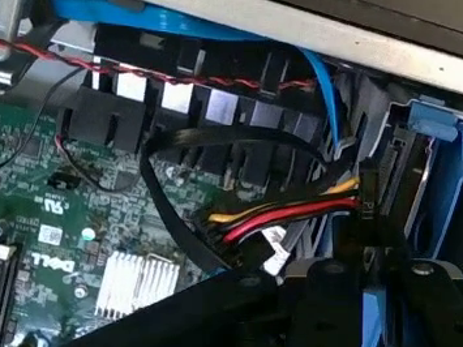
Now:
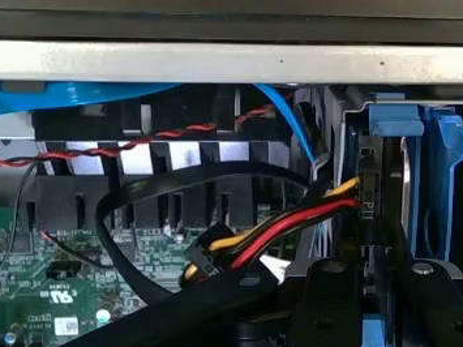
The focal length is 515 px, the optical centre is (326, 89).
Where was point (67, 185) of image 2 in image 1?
[106, 103]
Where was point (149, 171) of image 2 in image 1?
[184, 110]
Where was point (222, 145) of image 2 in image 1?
[258, 105]
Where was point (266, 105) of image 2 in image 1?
[309, 79]
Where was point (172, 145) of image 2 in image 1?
[214, 92]
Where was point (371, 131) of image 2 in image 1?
[410, 125]
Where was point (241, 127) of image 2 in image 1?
[281, 93]
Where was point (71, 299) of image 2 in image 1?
[61, 211]
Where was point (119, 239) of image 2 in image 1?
[124, 168]
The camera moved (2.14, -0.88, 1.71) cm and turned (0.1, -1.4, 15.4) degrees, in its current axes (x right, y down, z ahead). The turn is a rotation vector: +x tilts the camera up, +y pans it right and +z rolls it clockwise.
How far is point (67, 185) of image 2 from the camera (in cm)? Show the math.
In image 1: (106, 103)
Lens distortion: small
With the camera's turn undone = (106, 103) rotated by (-0.1, 1.4, -15.4) degrees = (132, 159)
Shift in x = 132 - 67 = 65 px
Pixels from centre = 132 - 326 = -194 px
Depth = (focal length * move right - pixels from centre * move ahead) / shift = (515 * 2.14 - (-194) * 1.71) / 65 = (1102.1 - (-331.74)) / 65 = 1433.84 / 65 = 22.1 cm
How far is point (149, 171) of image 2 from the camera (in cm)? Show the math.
In image 1: (184, 110)
Lens distortion: small
With the camera's turn undone = (184, 110) rotated by (-0.1, 1.4, -15.4) degrees = (208, 146)
Shift in x = 208 - 149 = 59 px
Pixels from centre = 208 - 326 = -118 px
Depth = (focal length * move right - pixels from centre * move ahead) / shift = (515 * 2.14 - (-118) * 1.71) / 59 = (1102.1 - (-201.78)) / 59 = 1303.88 / 59 = 22.1 cm
